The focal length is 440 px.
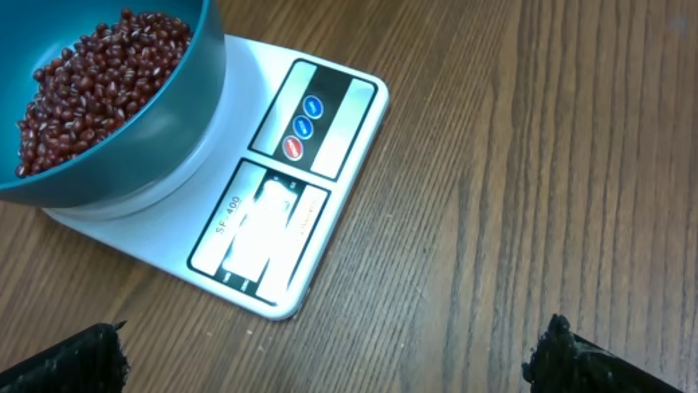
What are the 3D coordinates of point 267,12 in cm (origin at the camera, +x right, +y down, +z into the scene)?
(-6.0, -13.5, 31.7)

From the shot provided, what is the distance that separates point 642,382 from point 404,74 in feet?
0.771

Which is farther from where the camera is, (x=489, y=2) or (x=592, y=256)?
(x=489, y=2)

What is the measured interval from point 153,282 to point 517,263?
0.201m

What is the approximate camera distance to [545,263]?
222 millimetres

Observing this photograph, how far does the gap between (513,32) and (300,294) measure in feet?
0.688

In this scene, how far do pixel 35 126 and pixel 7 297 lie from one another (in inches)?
4.19

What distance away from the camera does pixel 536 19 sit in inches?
11.05

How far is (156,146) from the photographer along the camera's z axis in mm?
188

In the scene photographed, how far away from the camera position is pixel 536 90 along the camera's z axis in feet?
0.856

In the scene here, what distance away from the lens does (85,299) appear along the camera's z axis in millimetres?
250

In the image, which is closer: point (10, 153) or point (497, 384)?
point (497, 384)

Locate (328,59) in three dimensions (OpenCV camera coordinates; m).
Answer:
(-0.014, -0.092, 0.292)

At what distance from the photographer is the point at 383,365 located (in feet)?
0.703

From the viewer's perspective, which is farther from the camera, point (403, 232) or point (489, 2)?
point (489, 2)

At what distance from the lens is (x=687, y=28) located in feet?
0.862

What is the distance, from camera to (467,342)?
213mm
